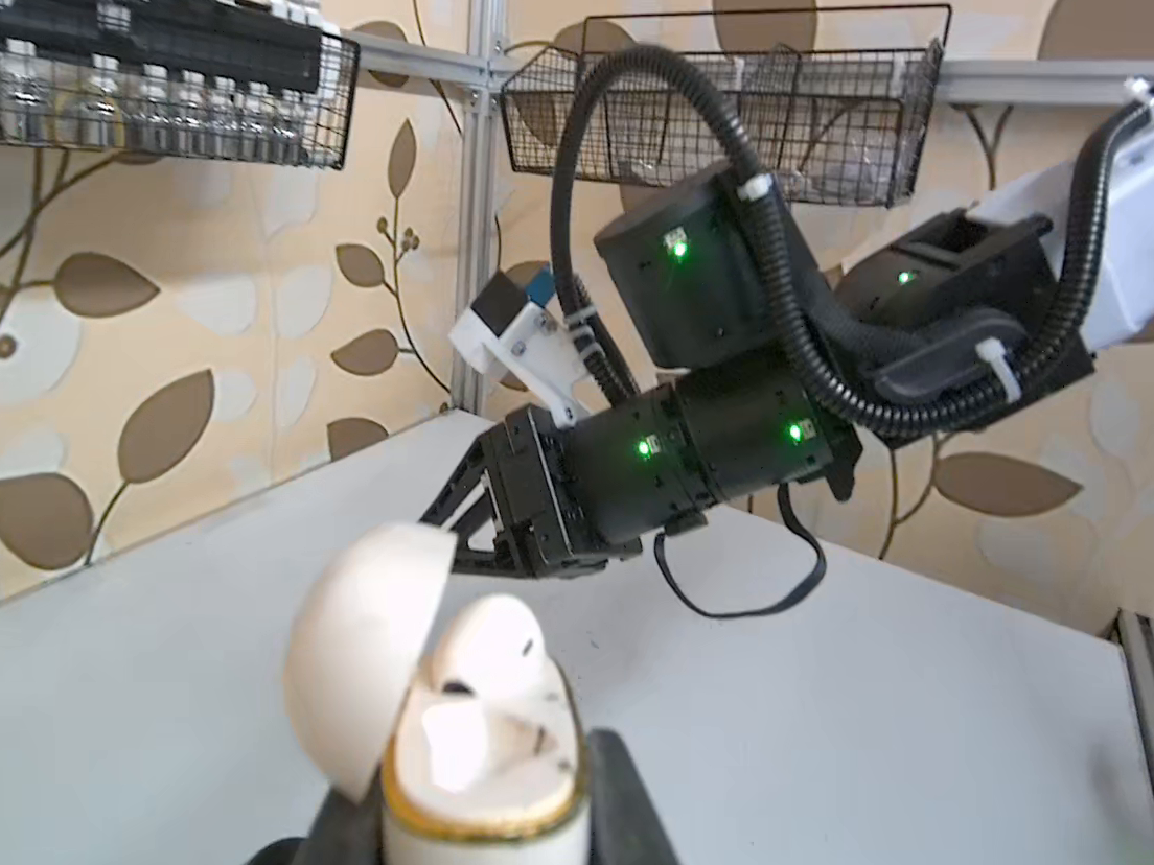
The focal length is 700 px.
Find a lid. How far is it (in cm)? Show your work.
Position in the image: (375, 598)
Edge pixels: (293, 627), (414, 670)
Apparent span = √((414 − 293)² + (670 − 627)²) = 128 px
Real span ≈ 1.5 cm
Depth = focal length × real span ÷ apparent span = 700 × 1.5 ÷ 128 = 8.2 cm
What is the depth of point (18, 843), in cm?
36.1
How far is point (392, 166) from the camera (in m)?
0.81
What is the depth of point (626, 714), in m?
0.47
